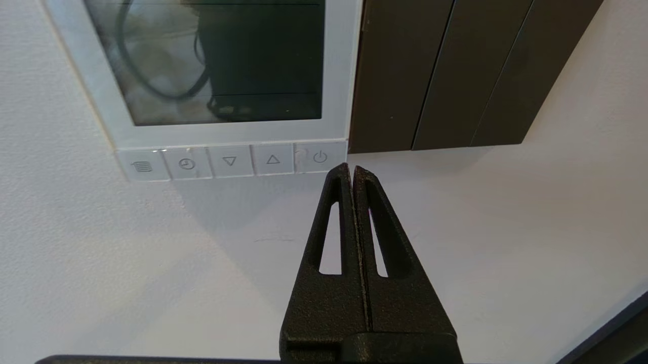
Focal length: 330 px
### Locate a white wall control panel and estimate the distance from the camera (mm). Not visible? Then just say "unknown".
(x=339, y=76), 101 mm

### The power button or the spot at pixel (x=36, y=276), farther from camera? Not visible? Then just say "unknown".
The spot at pixel (x=36, y=276).

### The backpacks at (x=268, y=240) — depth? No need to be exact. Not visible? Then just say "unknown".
unknown

